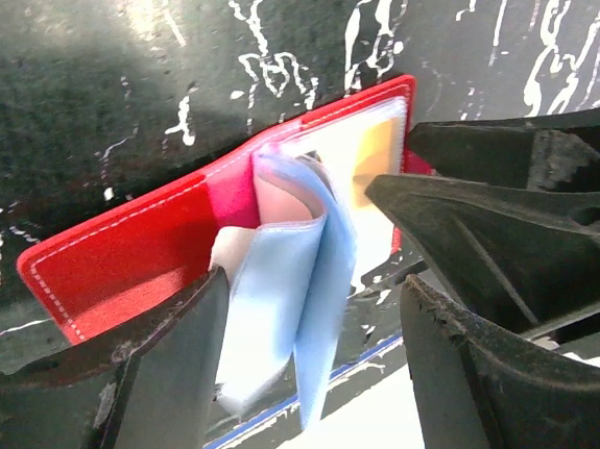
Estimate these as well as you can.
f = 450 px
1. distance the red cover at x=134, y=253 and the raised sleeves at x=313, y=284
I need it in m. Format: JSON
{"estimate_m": 0.062}
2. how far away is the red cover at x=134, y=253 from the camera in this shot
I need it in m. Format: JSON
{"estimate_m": 0.152}
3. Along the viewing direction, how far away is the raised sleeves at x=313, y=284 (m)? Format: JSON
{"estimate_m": 0.163}
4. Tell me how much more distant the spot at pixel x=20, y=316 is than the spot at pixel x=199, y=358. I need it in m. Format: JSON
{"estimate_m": 0.028}
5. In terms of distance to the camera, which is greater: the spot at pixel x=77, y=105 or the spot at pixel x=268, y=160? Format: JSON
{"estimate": "spot at pixel x=268, y=160"}
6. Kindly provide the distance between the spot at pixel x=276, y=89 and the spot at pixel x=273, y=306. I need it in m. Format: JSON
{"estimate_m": 0.075}
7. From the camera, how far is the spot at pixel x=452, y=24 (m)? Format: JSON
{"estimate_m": 0.188}
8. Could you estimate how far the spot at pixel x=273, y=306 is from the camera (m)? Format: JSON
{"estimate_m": 0.158}
